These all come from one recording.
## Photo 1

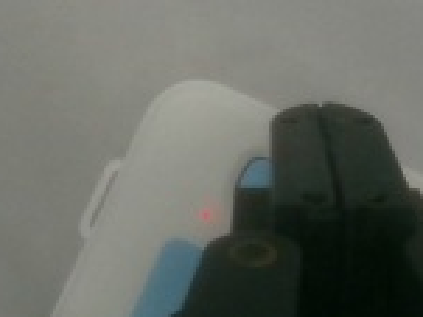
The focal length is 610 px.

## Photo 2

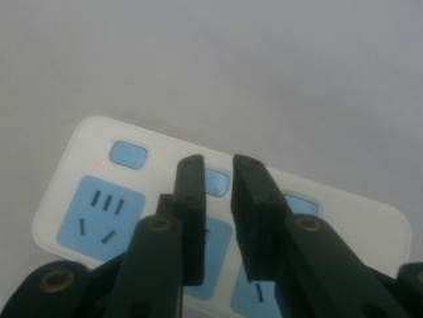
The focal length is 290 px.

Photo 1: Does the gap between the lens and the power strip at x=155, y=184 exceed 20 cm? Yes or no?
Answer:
No
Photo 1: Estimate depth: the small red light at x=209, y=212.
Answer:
12 cm
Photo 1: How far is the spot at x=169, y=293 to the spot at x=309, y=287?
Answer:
5 cm
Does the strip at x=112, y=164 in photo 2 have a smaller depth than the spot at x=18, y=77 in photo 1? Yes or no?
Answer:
Yes
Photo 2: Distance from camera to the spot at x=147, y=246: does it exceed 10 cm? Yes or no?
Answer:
No
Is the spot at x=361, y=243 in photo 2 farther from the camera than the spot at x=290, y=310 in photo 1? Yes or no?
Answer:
Yes
